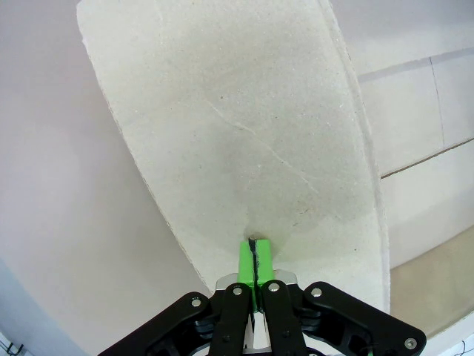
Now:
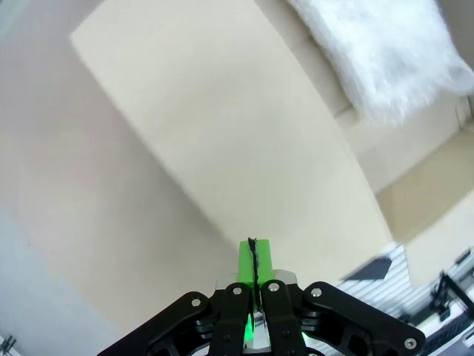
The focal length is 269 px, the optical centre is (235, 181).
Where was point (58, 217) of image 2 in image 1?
[12, 210]
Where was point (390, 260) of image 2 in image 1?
hidden
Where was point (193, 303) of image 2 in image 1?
on the gripper
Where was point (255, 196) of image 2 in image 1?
hidden
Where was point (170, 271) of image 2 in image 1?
[127, 300]
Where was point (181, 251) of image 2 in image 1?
[143, 286]
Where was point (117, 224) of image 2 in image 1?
[74, 238]
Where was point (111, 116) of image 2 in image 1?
[83, 112]
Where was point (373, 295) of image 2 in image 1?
hidden
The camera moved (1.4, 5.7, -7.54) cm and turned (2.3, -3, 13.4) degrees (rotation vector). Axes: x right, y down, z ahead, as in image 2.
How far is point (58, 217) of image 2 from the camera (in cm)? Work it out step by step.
Same point in image 1: (12, 210)
Lens distortion: too large to triangulate
Depth by eye ~ 34.5 cm
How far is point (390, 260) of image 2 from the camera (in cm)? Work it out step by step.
Same point in image 1: hidden, so can't triangulate
Depth by eye ~ 54.4 cm
